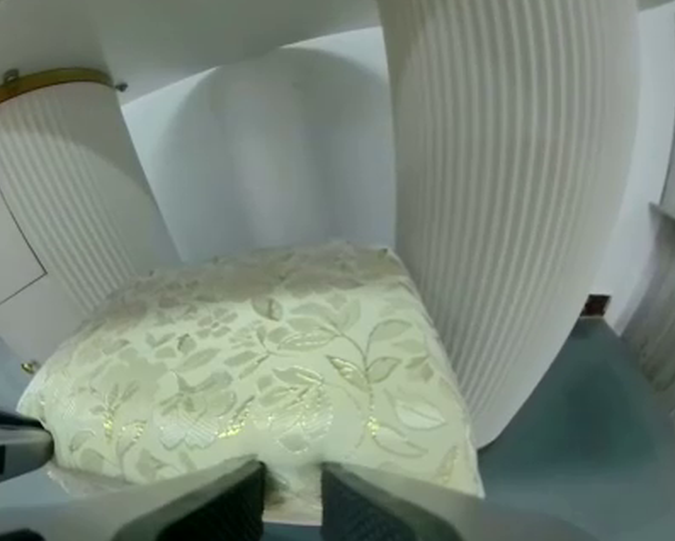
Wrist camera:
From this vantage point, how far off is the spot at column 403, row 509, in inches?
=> 2 in
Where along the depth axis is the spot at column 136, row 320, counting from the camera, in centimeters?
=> 15 cm
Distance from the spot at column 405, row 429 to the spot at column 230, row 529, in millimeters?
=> 89 mm
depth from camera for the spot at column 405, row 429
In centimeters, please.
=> 11 cm
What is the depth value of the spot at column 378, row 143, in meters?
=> 0.61 m
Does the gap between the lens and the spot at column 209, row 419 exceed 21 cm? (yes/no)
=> no
